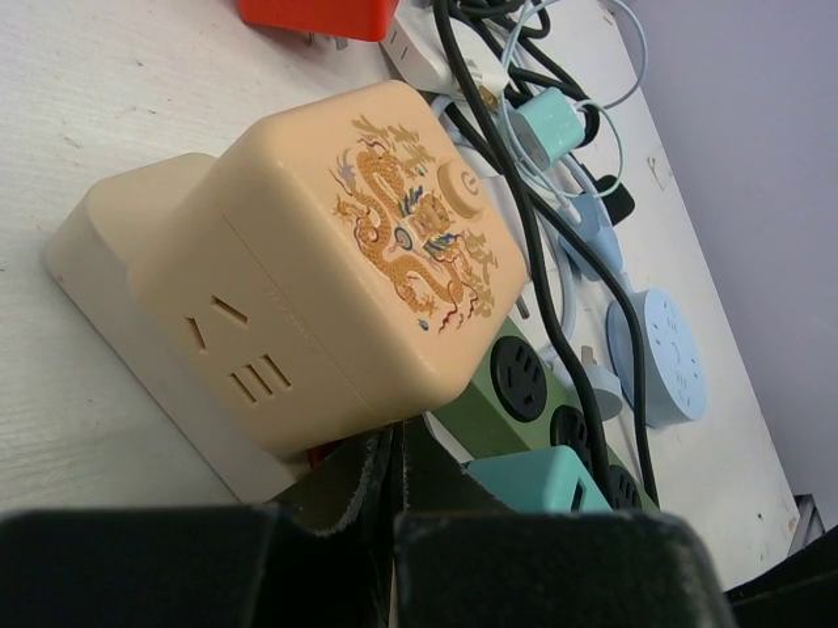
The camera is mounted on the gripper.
Which side of the green power strip, left or right in the camera view, faces away from the red cube socket?
right
A list of the two items meant to run from left to right was accidentally written right to left. Which item heads that mistaken list, the red cube socket or the green power strip?
the green power strip
Which of the red cube socket or the beige cube adapter would a ball rolled straight from the camera at constant speed take longer to hit, if aimed at each in turn?
the red cube socket
